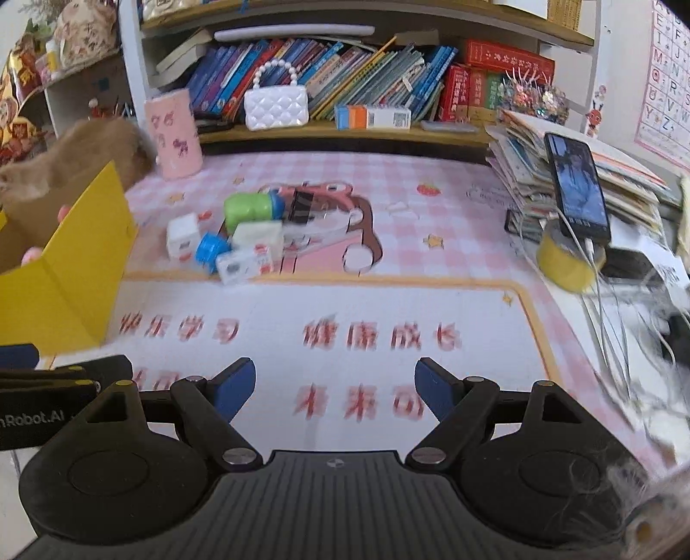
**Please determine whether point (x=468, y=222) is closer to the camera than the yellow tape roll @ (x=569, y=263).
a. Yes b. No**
b.

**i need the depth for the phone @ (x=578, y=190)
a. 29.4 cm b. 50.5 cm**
a.

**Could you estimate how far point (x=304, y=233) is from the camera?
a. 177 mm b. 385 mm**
b.

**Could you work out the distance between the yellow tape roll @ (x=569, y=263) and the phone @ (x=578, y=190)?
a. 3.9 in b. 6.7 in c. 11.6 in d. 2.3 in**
a.

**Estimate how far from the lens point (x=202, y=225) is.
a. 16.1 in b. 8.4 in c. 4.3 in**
a.

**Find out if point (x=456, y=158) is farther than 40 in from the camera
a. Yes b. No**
b.

